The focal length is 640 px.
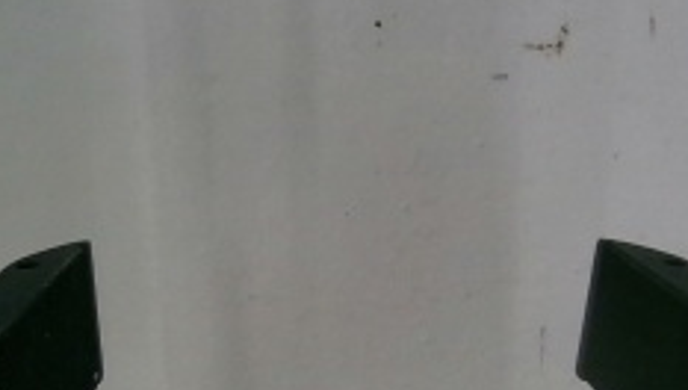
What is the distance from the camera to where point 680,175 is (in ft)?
0.72

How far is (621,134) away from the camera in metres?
0.21

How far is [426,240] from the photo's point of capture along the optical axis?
20.2 centimetres

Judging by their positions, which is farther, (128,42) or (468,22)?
(468,22)

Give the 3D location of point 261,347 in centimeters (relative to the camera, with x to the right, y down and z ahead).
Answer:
(-2.6, 4.7, 19.4)

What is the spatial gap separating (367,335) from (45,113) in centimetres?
11.6

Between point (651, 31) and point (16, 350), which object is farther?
point (651, 31)

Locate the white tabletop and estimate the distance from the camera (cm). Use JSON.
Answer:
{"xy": [320, 110], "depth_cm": 18.9}

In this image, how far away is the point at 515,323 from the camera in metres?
0.21

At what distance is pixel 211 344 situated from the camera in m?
0.19

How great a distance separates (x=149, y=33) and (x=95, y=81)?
0.064 feet

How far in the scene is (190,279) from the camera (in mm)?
187

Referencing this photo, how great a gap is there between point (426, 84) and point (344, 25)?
0.03 metres

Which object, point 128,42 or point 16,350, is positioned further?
point 128,42

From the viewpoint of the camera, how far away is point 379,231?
0.20 metres

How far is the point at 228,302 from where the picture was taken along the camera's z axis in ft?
0.62

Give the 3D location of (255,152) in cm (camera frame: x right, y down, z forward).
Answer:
(-2.6, -1.2, 18.7)

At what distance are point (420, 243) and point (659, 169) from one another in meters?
0.08
